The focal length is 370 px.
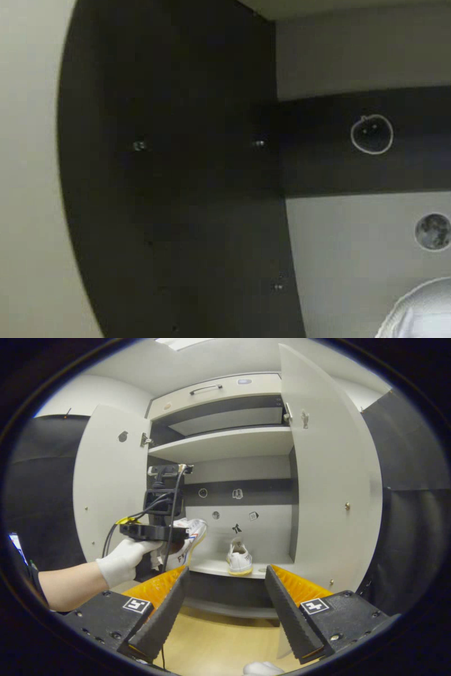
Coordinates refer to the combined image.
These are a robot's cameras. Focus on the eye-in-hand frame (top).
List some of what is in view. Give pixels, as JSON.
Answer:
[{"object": "cabinet", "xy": [172, 199]}]

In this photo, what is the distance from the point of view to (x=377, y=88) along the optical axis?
237 mm

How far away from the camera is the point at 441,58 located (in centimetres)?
21.3

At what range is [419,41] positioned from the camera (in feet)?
0.723

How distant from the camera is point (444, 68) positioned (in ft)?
0.696

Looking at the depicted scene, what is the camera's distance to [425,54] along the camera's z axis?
0.219m
